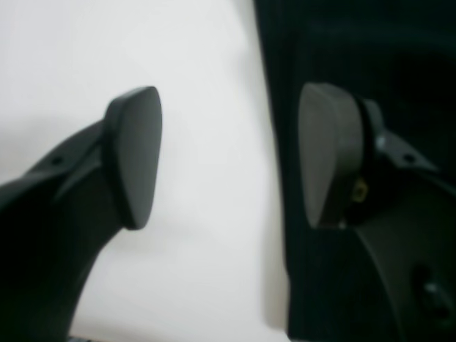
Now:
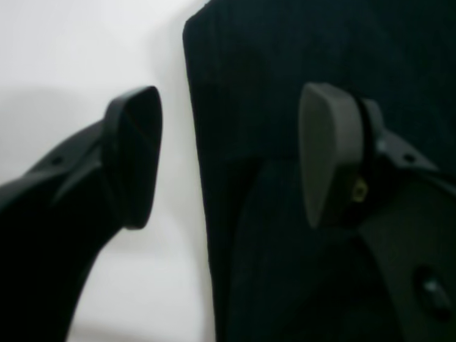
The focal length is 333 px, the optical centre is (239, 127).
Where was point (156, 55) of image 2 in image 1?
out of view
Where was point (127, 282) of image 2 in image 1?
[198, 149]
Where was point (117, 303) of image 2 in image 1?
[190, 168]
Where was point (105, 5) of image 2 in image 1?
out of view
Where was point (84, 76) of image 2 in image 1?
out of view
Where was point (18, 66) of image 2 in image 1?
out of view
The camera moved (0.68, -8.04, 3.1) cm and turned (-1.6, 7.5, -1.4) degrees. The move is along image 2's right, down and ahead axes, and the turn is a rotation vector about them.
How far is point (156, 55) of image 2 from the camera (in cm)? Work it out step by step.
In image 1: out of view, so can't triangulate
Estimated depth: about 18.5 cm
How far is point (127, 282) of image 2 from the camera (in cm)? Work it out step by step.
In image 1: (198, 149)
Lens distortion: small
With the camera's turn undone = (198, 149) rotated by (1.6, -7.5, 1.4) degrees = (152, 139)
Shift in y = 139 - 282 = -143 px
Pixels from centre = 139 - 127 = 12 px
Depth = (focal length * move down - pixels from centre * move ahead) / shift = (333 * (-8.04) - 12 * 3.1) / (-143) = (-2677.32 - 37.2) / (-143) = -2714.52 / (-143) = 19.0 cm
